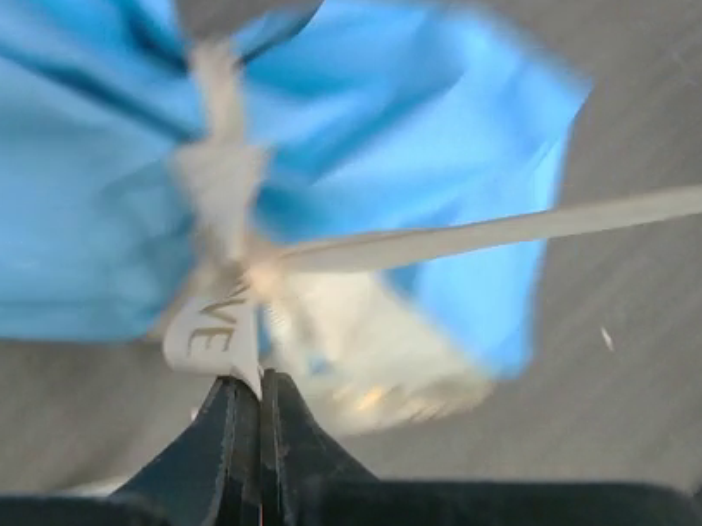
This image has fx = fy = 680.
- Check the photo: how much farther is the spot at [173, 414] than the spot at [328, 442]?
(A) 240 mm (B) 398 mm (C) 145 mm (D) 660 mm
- (C) 145 mm
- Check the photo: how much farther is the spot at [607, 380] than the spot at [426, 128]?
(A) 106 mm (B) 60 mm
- (A) 106 mm
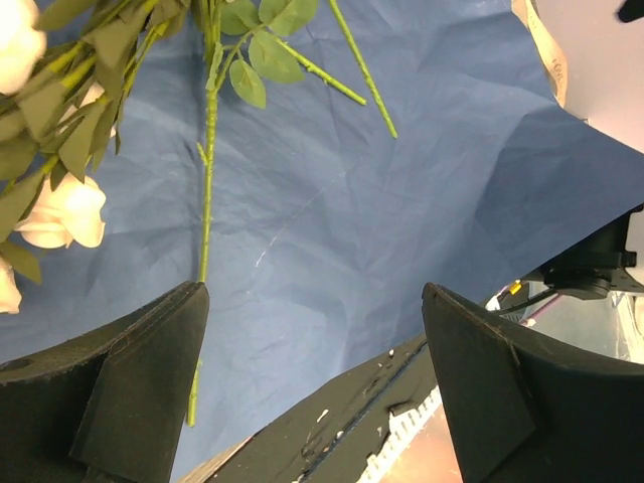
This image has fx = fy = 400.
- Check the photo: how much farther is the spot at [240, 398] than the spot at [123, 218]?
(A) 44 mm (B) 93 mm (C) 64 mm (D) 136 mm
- (A) 44 mm
